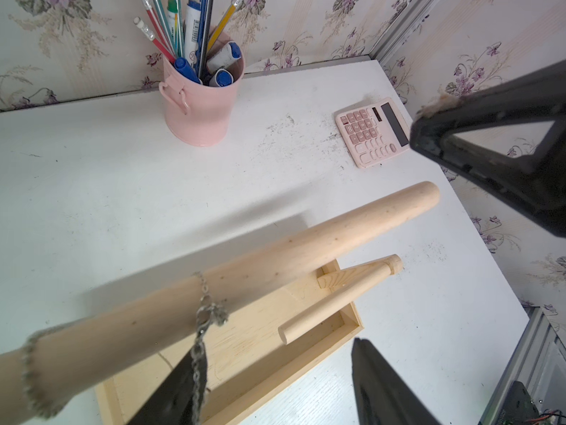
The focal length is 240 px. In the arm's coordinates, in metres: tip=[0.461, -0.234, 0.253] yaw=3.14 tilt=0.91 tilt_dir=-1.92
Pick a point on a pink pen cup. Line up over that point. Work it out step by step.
Pink pen cup: pixel (198, 106)
Going straight down, the gripper lands at: (206, 327)
Offset right in the image ≈ -0.044 m
Offset up in the image ≈ 0.232 m
Image right, in the arm's axes = (cos(yaw), sin(yaw)) = (cos(3.14), sin(3.14)) = (-1.000, 0.002)
Image up, in the arm's axes = (-sin(yaw), cos(yaw)) = (-0.002, -1.000)
Move = offset right · image right + offset up · image up = -0.044 · (-1.000, 0.002) + 0.232 · (-0.002, -1.000) = (0.044, -0.232) m
New position = tip + move = (0.461, -0.234) + (0.044, -0.232) = (0.505, -0.466) m
Length of the move = √(0.044² + (-0.232)²) = 0.236 m
Lined up to begin with (within 0.02 m)? 0.236 ≥ 0.02, so no
